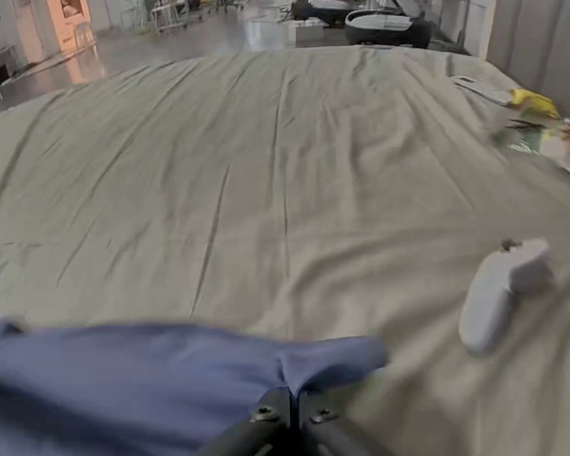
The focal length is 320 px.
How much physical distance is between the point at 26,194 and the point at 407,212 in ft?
1.908

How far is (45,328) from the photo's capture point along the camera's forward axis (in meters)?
0.252

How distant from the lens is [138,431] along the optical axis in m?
0.168

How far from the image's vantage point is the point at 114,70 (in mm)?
3207

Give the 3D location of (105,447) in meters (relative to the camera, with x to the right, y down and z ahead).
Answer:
(-0.130, 0.152, 0.168)

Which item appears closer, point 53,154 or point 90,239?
point 90,239

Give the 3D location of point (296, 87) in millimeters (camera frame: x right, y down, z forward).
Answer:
(21, -284, 609)

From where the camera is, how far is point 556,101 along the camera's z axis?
0.505 m

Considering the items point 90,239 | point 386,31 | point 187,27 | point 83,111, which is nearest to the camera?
point 90,239

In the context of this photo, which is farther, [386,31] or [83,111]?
[386,31]

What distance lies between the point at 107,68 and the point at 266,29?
6.799 ft

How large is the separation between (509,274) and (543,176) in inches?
10.32

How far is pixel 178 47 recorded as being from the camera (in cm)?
347.4

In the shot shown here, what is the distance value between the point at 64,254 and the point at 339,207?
32.5 centimetres

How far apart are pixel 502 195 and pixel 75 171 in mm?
631

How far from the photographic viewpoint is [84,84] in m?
0.884

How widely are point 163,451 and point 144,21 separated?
7233 millimetres

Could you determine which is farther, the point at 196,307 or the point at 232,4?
the point at 232,4

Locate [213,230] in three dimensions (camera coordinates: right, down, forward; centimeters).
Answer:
(-7.6, 0.2, 33.1)

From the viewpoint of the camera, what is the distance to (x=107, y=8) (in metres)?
5.078

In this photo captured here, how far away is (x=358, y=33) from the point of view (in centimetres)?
231.8

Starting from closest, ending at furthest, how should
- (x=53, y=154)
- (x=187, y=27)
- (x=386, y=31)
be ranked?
(x=53, y=154) → (x=386, y=31) → (x=187, y=27)

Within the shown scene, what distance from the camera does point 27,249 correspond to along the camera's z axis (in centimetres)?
33.5
